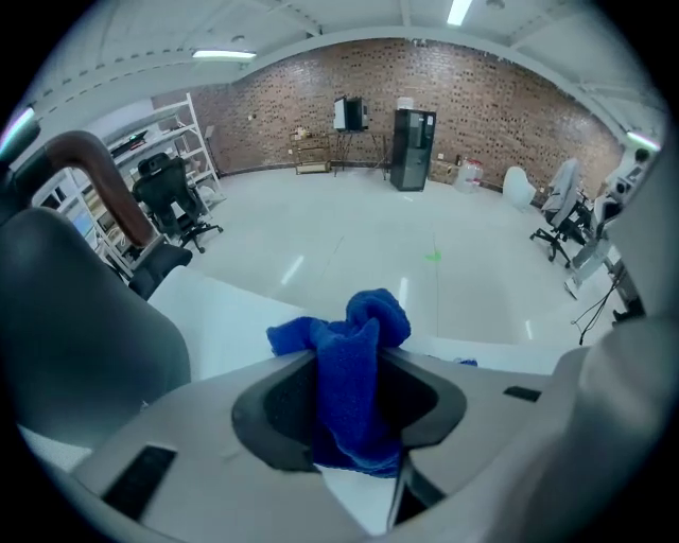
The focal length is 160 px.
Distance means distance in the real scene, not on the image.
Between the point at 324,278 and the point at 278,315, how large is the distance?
1.021 m

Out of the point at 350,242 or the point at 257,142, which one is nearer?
the point at 350,242

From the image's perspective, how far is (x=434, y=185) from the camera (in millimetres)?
2328

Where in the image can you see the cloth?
(371, 317)

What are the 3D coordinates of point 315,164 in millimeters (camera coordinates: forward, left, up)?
(2790, 513, 2020)

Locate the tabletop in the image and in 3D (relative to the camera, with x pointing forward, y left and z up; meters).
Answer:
(229,317), at (0.139, 0.114, -0.051)

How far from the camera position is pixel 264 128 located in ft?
9.312

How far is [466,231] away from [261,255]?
2.111 meters

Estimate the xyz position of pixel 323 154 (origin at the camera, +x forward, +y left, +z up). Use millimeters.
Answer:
(3039, 410, 2479)

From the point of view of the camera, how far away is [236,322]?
0.135 metres

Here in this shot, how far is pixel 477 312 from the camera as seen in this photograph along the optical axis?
0.884 m

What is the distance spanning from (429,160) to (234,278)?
2690mm

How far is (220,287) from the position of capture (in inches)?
6.59

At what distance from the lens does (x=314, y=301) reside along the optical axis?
1036 mm

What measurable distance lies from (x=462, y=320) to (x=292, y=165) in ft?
13.854

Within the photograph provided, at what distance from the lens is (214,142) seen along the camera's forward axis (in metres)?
3.243

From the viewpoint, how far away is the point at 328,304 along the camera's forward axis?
1014 mm

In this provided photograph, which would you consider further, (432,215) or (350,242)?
(432,215)

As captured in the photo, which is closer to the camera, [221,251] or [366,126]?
[221,251]
